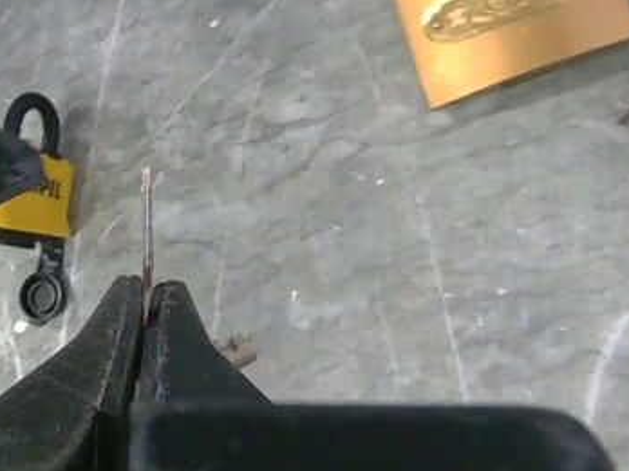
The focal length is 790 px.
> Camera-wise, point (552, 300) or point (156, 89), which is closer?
Point (552, 300) is closest.
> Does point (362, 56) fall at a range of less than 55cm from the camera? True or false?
true
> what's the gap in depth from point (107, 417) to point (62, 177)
My estimate is 25.9cm.
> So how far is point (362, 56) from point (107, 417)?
I'd say 23.9cm.
